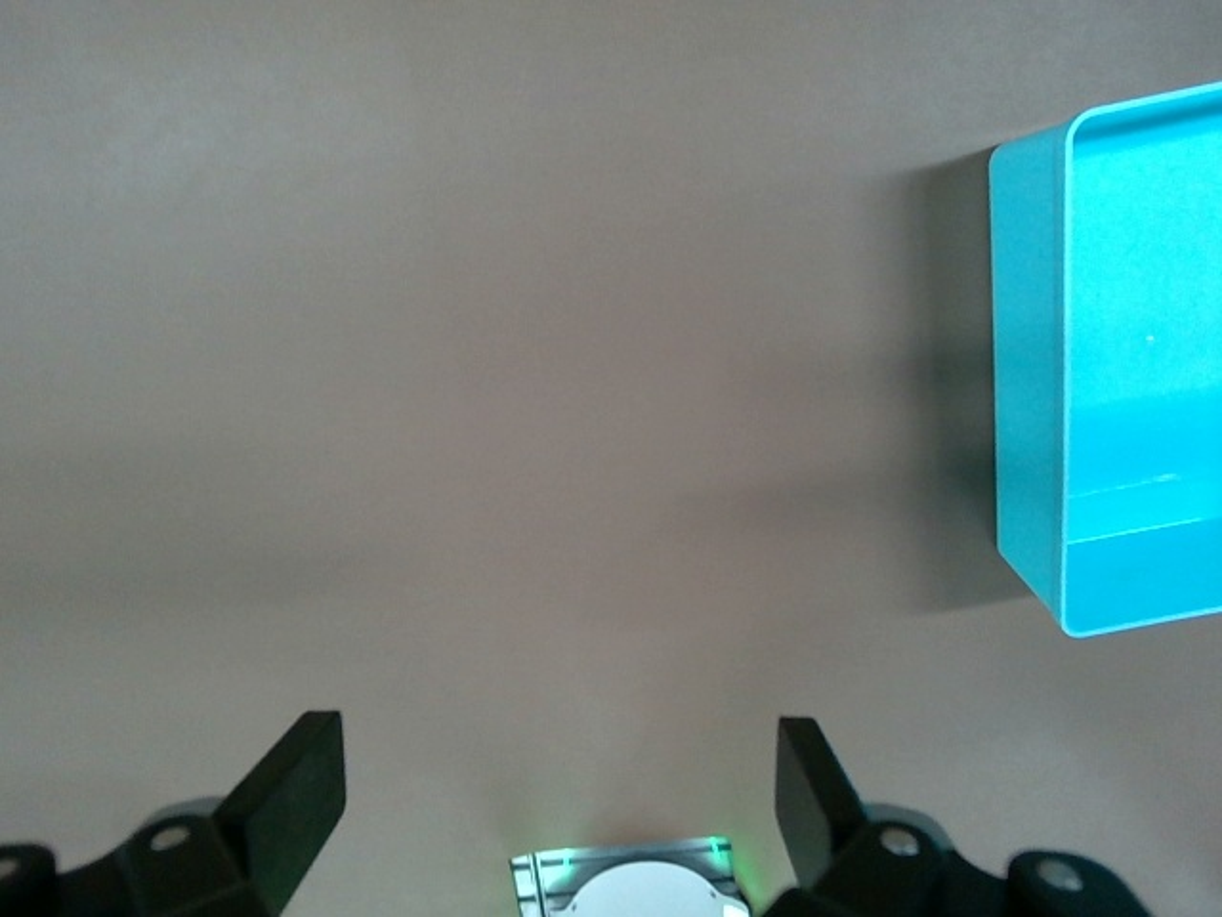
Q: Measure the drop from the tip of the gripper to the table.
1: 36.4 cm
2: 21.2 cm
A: 1: 36.4 cm
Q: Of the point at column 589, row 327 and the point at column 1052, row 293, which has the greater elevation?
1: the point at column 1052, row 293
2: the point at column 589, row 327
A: 1: the point at column 1052, row 293
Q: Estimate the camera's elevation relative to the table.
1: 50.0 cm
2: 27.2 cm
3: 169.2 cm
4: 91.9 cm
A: 1: 50.0 cm
